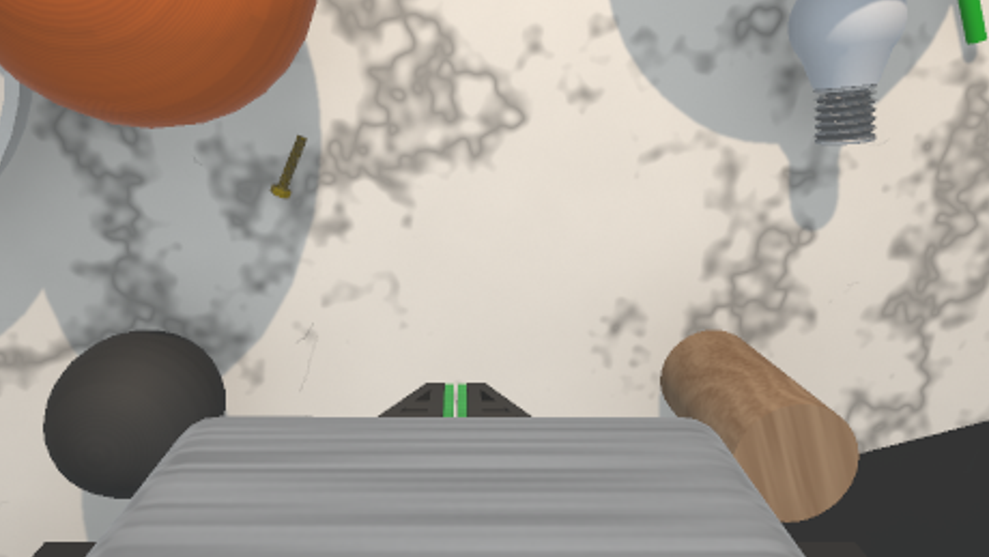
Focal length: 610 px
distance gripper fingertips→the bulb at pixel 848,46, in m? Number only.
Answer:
0.119
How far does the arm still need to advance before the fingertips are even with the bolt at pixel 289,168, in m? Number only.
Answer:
0.052
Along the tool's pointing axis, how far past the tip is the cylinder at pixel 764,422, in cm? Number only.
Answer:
1.4
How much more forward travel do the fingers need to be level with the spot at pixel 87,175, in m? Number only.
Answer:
0.053
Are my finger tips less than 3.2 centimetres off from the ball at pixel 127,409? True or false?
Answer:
False
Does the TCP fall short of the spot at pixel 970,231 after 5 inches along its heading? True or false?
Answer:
False
